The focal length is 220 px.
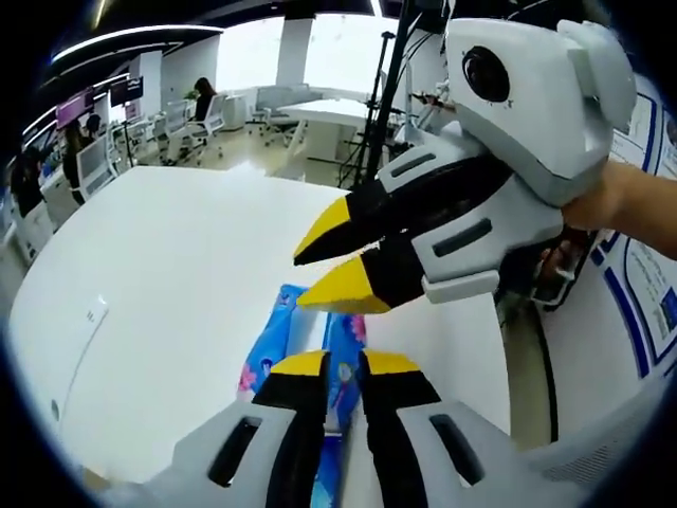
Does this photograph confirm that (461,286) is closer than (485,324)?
Yes

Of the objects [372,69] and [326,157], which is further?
[372,69]

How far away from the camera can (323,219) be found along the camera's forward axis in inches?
4.95

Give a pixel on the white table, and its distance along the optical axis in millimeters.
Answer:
(159, 307), 210 millimeters

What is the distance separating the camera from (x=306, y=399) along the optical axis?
0.06 m

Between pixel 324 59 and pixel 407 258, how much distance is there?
4836 mm

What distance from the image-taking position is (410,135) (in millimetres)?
529

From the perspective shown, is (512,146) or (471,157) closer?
(512,146)

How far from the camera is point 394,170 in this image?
0.378ft

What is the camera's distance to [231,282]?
265mm

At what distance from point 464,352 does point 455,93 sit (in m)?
0.27

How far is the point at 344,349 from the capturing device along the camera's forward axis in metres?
0.17

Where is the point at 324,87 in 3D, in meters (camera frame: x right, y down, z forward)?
(-0.432, -3.221, 3.516)

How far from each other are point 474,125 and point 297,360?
13.8 centimetres

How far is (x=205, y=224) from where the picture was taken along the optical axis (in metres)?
0.34

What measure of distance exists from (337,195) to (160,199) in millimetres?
432

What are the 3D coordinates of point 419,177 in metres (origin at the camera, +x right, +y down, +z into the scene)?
(0.036, -0.037, 0.103)

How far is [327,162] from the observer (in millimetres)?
2694
